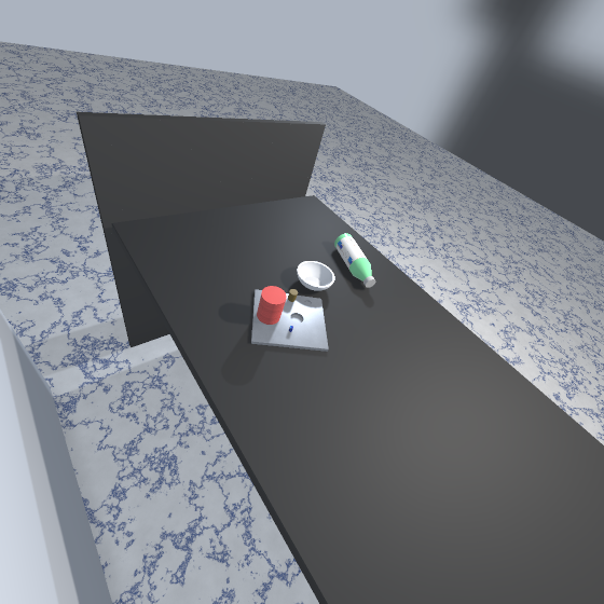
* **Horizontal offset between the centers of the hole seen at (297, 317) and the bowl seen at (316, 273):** 140 millimetres
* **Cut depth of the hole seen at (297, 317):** 7 millimetres
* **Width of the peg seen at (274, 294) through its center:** 53 millimetres
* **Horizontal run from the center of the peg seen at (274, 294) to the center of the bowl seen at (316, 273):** 177 millimetres
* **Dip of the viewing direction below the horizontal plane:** 44°
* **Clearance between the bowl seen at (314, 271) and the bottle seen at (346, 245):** 74 millimetres
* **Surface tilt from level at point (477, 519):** 0°
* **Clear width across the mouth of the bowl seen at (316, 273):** 89 millimetres
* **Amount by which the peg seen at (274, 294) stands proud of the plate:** 66 millimetres
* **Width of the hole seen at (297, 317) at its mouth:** 31 millimetres
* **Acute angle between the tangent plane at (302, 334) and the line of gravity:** 90°
